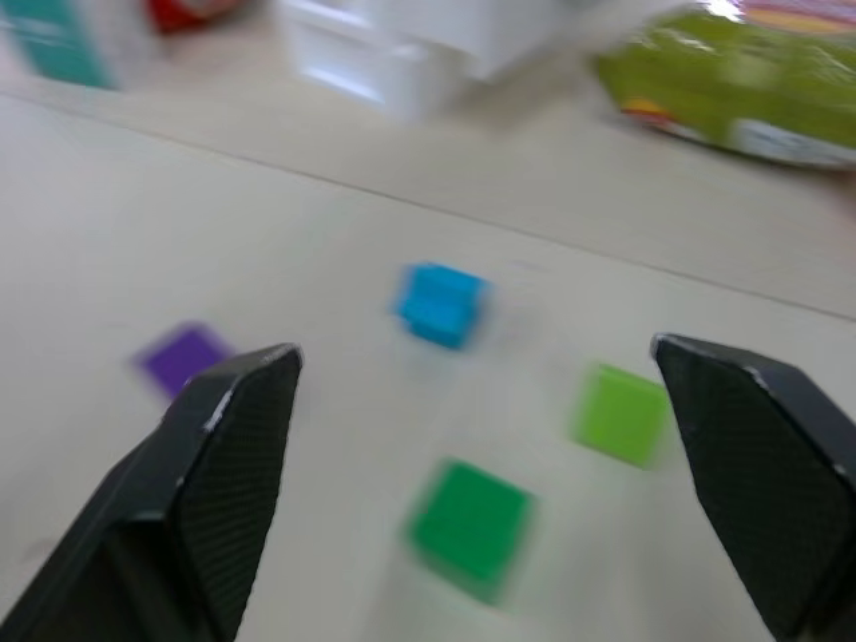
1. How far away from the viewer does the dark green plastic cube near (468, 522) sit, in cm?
approximately 14.8 cm
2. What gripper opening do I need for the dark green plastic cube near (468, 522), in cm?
approximately 2.8 cm
